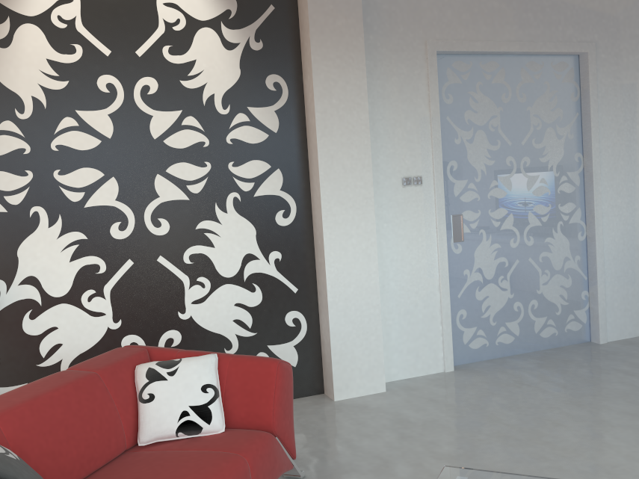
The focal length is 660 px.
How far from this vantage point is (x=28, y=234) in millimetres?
4115

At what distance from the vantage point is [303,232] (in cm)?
473

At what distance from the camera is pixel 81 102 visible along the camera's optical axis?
164 inches

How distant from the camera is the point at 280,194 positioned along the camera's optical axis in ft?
15.3

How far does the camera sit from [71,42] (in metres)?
4.14

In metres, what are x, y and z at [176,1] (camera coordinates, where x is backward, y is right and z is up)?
(-4.34, -0.94, 1.56)

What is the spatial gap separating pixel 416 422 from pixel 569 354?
1.94 metres

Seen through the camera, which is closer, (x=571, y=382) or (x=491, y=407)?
(x=491, y=407)

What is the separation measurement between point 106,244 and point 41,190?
1.68ft

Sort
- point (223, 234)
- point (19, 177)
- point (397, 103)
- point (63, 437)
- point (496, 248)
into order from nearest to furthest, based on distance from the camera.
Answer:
point (63, 437), point (19, 177), point (223, 234), point (397, 103), point (496, 248)

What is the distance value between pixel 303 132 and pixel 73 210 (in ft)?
5.35

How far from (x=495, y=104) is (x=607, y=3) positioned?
54.0 inches

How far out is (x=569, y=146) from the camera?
560 cm

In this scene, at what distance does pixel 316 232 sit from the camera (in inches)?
185

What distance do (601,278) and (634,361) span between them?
807 millimetres

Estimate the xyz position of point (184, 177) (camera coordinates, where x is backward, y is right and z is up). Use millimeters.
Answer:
(-4422, -898, 414)

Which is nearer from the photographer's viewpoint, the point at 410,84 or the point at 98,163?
the point at 98,163

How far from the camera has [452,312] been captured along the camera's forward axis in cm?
529

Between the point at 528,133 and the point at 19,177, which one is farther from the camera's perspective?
the point at 528,133

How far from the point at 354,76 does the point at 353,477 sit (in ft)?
8.62

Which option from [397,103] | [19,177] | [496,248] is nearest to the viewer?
[19,177]

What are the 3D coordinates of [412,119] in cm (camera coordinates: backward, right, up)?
(-498, 70, 91)

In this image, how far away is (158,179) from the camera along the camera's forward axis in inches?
172
